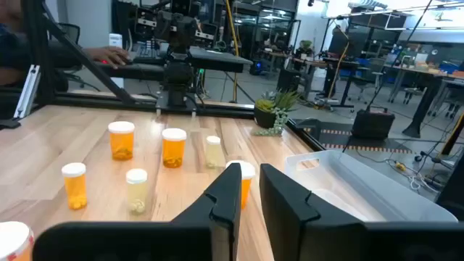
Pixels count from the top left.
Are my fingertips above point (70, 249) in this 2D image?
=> Yes.
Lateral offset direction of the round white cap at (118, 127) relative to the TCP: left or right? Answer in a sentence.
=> Relative to my fingers, the round white cap at (118, 127) is on my left.
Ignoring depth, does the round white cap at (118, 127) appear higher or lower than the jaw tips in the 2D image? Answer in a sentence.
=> The round white cap at (118, 127) is higher in the 2D image.
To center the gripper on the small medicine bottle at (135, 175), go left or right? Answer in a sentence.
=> With the gripper as reference, the small medicine bottle at (135, 175) sits to the left.
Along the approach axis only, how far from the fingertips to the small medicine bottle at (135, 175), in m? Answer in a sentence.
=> For the fingertips to be even with the small medicine bottle at (135, 175), the arm must advance 0.180 m.
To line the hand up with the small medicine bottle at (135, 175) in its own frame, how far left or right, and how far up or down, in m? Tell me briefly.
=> Go 0.139 m left and 0.109 m down.
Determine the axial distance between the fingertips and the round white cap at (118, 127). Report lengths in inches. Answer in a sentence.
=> Looking down the gripper's axis, the fingertips are behind the round white cap at (118, 127) by 12.4 in.
